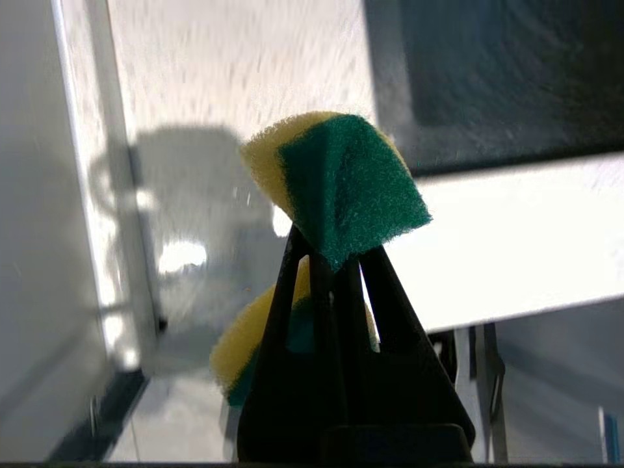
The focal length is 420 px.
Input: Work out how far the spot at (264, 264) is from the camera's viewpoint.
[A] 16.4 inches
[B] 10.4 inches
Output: [B] 10.4 inches
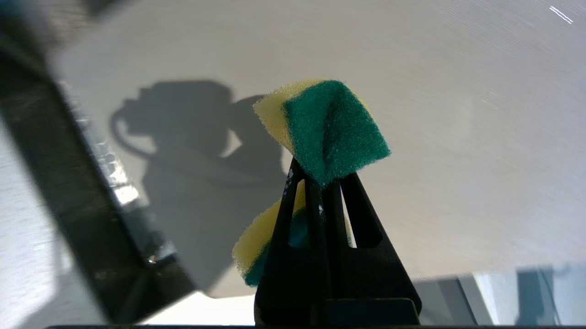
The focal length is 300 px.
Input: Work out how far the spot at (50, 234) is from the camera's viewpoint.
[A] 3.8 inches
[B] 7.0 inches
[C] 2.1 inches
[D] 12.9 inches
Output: [D] 12.9 inches
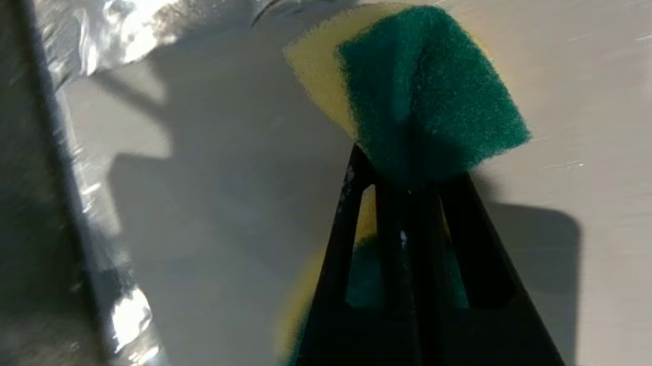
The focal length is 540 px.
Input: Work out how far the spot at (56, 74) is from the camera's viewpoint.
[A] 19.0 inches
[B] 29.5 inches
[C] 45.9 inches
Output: [A] 19.0 inches
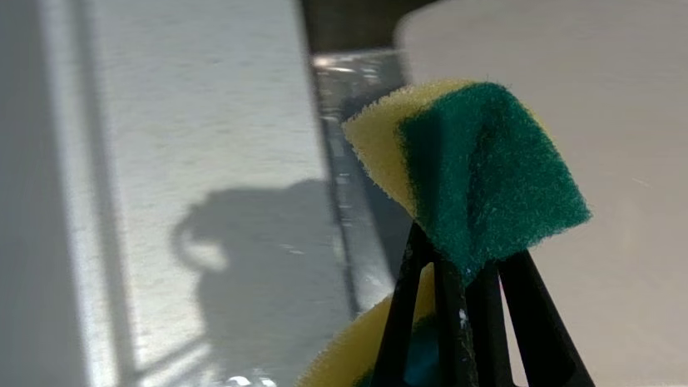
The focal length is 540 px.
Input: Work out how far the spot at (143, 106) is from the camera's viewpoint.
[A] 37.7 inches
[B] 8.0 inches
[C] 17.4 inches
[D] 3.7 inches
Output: [C] 17.4 inches
